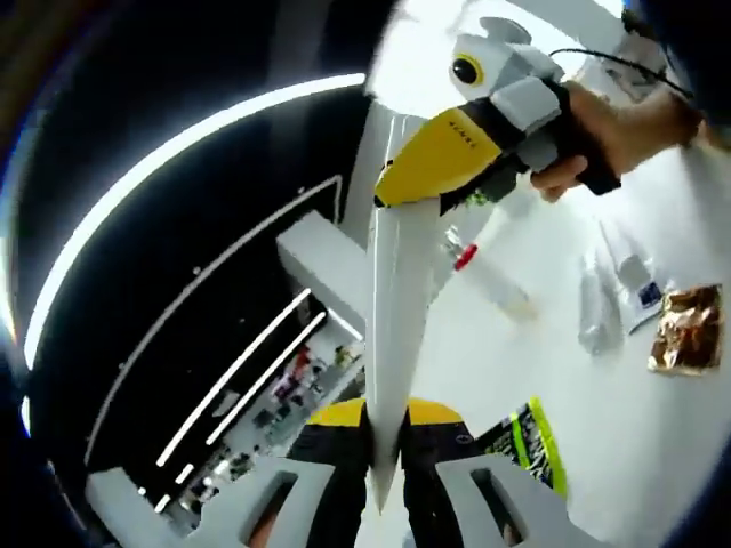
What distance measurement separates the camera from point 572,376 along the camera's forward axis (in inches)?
5.86

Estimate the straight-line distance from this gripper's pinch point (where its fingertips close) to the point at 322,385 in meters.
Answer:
3.852

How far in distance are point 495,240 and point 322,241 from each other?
2.636 m

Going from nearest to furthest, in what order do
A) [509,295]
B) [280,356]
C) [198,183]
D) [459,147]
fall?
[459,147]
[509,295]
[198,183]
[280,356]

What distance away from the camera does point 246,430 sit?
11.989ft

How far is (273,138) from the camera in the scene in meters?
2.070

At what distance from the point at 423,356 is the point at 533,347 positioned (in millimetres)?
428

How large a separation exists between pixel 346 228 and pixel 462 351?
440.0 cm

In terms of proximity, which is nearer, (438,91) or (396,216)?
(396,216)

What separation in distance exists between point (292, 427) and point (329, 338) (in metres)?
2.183

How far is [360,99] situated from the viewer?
2363 millimetres

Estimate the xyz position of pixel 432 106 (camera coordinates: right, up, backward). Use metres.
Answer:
(0.572, 1.911, -1.986)

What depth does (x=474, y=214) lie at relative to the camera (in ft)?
8.448

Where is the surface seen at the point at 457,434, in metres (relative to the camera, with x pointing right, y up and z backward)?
(0.029, -0.053, -0.073)

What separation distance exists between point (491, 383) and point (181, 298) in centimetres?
300.9

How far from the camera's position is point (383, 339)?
0.267ft

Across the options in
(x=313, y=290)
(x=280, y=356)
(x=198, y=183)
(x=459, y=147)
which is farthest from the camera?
(x=280, y=356)

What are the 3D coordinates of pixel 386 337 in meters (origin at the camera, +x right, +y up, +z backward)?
(0.003, -0.017, -0.081)

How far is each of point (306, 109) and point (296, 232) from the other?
167.1 cm

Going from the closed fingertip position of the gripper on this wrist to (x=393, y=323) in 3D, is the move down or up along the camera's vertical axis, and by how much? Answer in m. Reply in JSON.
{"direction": "up", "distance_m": 0.039}

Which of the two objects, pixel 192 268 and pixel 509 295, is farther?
pixel 192 268

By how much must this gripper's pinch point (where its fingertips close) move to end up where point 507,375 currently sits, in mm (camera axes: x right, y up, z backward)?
(157, -53, -123)

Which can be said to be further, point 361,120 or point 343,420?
point 361,120

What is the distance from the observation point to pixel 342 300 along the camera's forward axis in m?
2.954

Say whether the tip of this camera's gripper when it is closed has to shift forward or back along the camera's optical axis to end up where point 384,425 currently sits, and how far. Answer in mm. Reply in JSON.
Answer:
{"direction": "back", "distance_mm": 40}

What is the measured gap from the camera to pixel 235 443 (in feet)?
11.356

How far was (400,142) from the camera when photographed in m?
0.080
